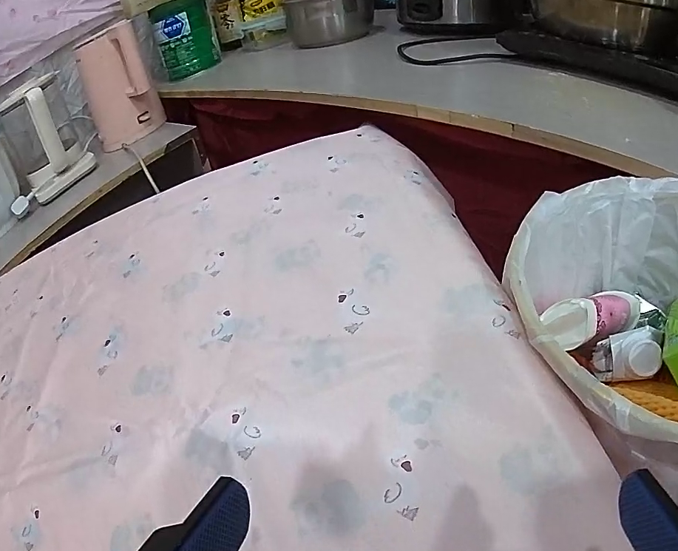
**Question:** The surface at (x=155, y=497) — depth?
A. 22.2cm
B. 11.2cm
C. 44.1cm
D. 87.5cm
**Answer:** A. 22.2cm

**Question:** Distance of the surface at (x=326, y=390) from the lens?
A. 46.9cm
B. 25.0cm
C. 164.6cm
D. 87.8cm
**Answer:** B. 25.0cm

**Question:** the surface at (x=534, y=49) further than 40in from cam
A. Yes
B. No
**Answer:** B. No

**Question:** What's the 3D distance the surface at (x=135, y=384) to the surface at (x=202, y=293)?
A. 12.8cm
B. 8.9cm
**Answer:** B. 8.9cm

